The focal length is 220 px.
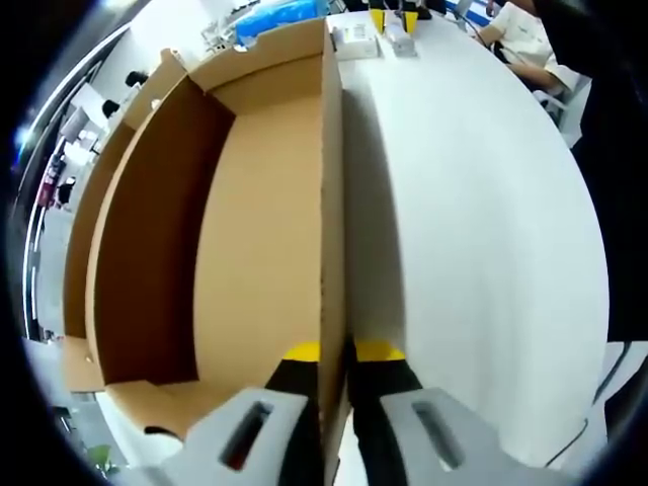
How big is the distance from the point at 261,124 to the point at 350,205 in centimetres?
14.1

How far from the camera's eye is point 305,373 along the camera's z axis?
0.234 feet

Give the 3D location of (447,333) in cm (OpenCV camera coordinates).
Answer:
(6.8, 5.6, 11.5)

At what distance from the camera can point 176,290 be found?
0.142 meters

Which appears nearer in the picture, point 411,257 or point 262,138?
point 411,257

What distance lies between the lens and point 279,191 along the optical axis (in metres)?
0.163

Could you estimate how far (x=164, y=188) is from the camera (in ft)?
0.441

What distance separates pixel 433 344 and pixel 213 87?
11.98 inches

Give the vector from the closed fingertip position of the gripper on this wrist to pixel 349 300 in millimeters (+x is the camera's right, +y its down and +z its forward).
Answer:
(9, -15, 8)

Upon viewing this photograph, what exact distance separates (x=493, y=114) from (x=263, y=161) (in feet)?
0.789

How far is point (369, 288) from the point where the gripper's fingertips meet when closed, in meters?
0.032

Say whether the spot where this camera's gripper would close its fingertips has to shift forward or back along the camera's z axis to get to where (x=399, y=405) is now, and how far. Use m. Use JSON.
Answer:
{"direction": "back", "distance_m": 0.074}

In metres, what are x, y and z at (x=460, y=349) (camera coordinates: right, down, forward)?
(0.078, 0.068, 0.110)

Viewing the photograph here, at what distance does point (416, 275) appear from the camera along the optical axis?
0.129 meters

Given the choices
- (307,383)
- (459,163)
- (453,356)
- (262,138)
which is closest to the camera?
(307,383)

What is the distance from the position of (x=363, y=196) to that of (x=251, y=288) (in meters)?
0.105

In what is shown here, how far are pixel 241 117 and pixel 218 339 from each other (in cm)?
23.5

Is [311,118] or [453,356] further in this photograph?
[311,118]

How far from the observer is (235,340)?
0.137 meters

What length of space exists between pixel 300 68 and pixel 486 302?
0.250 meters

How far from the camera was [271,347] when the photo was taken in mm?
131

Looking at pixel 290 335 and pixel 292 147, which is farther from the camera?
pixel 292 147

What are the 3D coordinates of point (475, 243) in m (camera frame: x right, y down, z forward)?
(0.093, -0.001, 0.126)

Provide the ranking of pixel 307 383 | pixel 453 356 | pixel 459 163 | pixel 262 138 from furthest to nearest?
pixel 262 138 > pixel 459 163 > pixel 453 356 > pixel 307 383

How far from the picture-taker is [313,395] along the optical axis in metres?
0.059

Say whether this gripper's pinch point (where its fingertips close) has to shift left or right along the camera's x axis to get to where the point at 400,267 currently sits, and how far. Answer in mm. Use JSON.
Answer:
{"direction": "right", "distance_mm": 41}

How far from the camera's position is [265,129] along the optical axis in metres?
0.187
